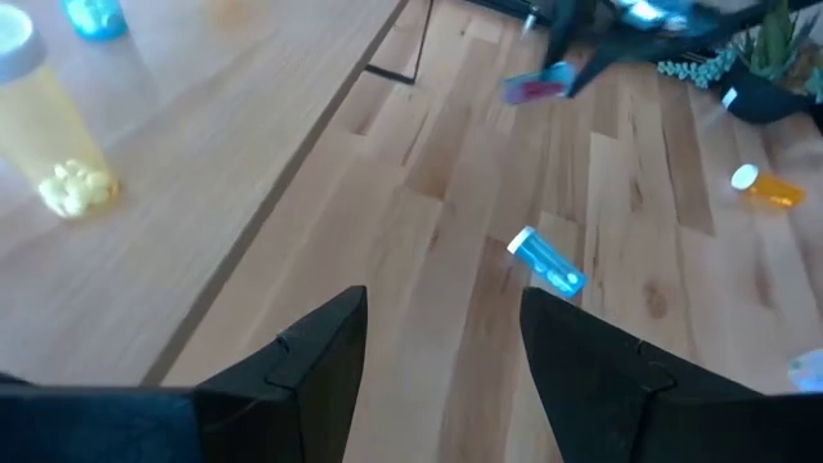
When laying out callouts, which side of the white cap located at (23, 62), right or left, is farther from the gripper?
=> left
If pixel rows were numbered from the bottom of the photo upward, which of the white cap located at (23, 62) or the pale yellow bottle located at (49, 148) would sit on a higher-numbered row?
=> the white cap
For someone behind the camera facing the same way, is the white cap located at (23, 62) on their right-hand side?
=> no
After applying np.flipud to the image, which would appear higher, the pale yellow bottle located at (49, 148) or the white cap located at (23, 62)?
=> the pale yellow bottle
